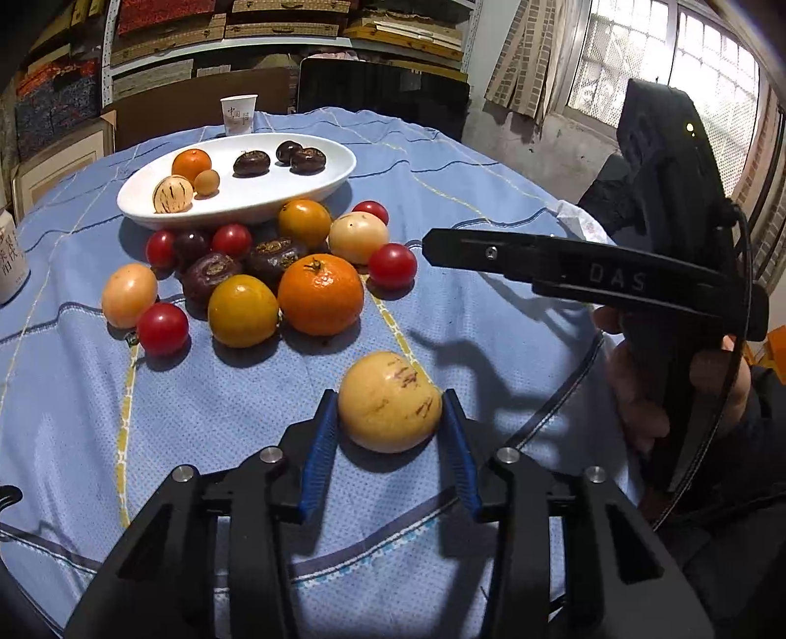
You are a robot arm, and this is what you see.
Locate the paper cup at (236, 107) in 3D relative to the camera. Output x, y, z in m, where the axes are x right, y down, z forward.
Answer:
(-0.275, -0.391, 0.389)
